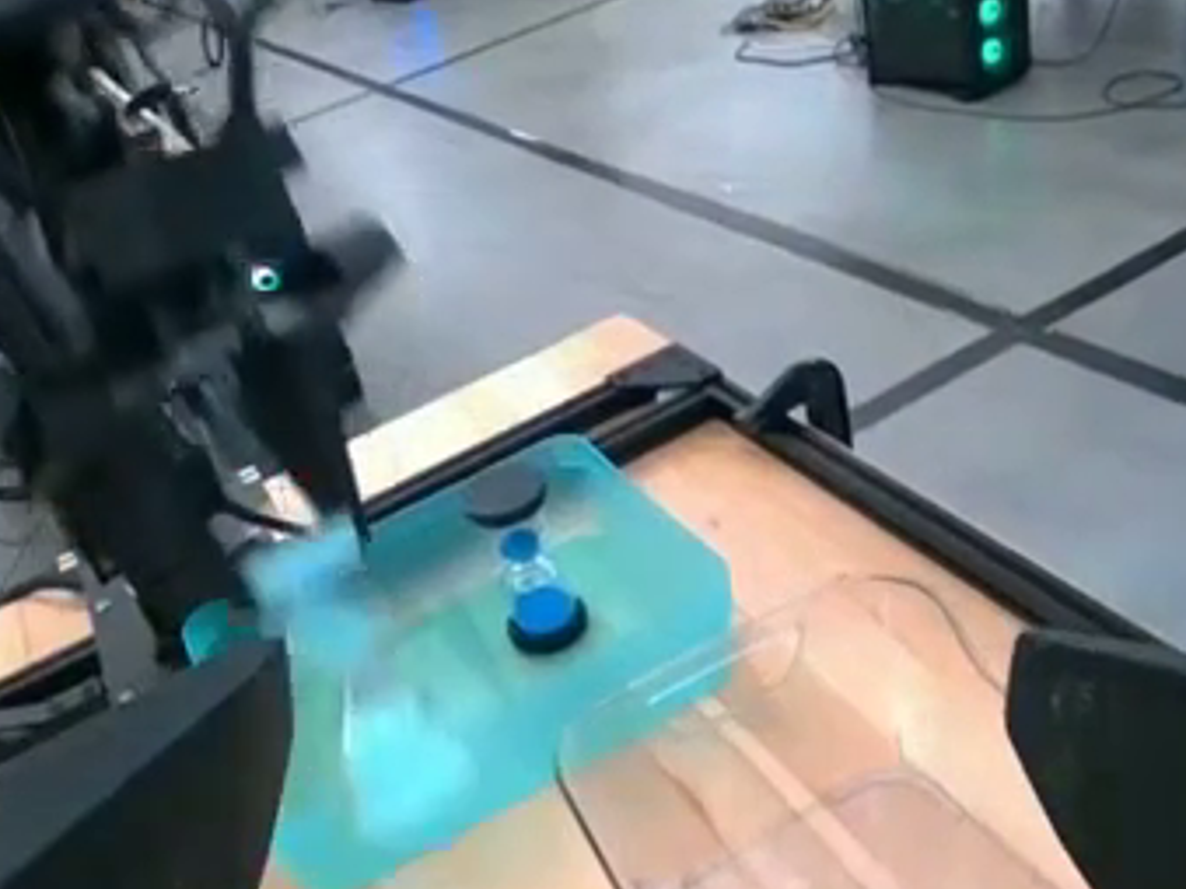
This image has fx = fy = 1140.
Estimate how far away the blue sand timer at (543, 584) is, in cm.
65.4
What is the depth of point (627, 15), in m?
4.973
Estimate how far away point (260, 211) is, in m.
0.348
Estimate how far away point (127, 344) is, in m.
0.357
